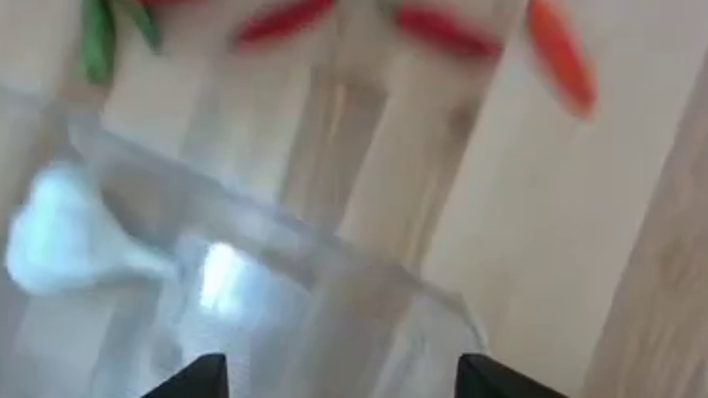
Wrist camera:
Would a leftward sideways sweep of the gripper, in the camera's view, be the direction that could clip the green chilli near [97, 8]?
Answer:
yes
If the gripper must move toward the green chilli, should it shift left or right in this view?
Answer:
left
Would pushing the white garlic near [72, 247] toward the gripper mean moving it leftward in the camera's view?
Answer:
no
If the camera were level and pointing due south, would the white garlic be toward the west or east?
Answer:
east
